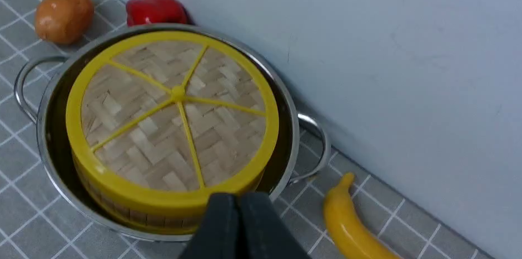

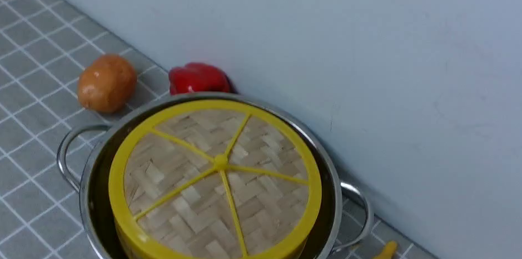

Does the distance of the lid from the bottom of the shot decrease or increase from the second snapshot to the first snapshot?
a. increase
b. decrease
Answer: a
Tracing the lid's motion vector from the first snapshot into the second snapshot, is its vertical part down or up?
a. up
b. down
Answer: b
